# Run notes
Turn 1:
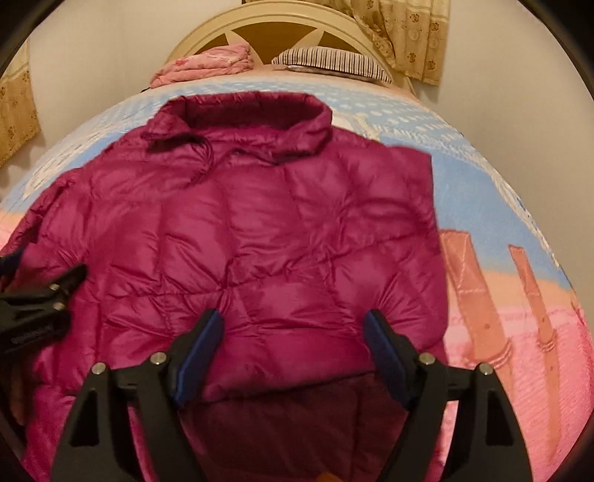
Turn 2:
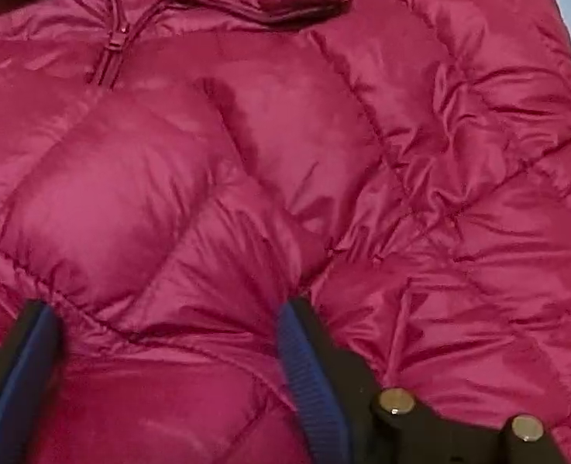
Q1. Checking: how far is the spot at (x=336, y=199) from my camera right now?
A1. 13.3 centimetres

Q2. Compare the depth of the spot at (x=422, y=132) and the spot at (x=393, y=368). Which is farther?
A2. the spot at (x=422, y=132)

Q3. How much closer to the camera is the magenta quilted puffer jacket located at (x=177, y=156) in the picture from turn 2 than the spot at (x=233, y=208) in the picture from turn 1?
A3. 2.5 centimetres

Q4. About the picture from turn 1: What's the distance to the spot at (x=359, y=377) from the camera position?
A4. 9.6 centimetres

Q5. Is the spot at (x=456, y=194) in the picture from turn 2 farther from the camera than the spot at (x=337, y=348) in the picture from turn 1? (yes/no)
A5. yes

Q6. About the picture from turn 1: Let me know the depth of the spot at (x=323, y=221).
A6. 14.2 centimetres

